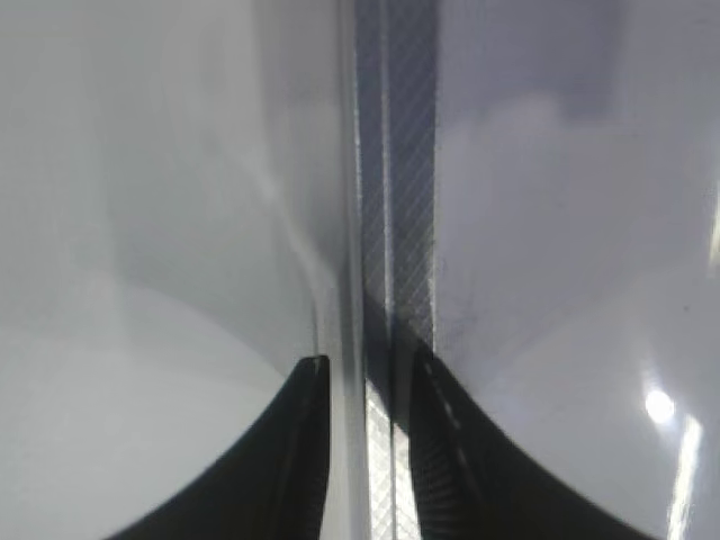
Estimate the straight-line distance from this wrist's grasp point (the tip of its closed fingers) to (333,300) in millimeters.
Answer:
26

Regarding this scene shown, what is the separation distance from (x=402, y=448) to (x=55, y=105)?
0.106 m

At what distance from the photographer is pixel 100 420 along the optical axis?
131 millimetres

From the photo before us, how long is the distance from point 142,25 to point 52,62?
0.018 m

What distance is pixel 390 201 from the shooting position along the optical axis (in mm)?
115

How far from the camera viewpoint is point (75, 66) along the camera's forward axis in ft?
0.348

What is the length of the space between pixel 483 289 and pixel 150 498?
0.097 meters

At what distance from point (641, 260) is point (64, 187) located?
12.5cm

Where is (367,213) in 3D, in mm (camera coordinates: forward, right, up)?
(116, 2, 8)

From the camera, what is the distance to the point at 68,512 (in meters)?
0.137

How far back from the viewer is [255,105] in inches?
4.45

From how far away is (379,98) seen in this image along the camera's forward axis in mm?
111

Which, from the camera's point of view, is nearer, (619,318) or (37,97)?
(37,97)

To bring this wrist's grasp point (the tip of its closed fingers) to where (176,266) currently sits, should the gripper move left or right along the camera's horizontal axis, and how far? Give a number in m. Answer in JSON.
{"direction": "left", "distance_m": 0.043}

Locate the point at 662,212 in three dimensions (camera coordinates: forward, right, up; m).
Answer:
(0.123, 0.066, 0.009)

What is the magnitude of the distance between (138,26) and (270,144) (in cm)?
3.2

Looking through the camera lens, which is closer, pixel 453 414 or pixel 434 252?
pixel 453 414

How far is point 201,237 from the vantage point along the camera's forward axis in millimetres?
120

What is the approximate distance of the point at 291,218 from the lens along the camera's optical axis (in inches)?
4.77

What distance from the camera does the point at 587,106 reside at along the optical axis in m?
0.114

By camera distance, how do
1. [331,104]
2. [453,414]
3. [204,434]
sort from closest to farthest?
[453,414] < [331,104] < [204,434]

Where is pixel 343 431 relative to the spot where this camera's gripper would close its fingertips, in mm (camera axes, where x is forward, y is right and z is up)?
(14, -7, -8)

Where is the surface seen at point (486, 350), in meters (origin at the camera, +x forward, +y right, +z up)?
(0.130, 0.030, -0.023)

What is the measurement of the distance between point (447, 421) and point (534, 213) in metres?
0.051

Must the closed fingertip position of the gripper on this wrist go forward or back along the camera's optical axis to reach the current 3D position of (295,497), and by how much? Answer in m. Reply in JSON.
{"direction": "back", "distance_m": 0.048}

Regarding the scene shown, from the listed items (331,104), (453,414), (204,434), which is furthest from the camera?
(204,434)

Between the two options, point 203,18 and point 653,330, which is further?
point 653,330
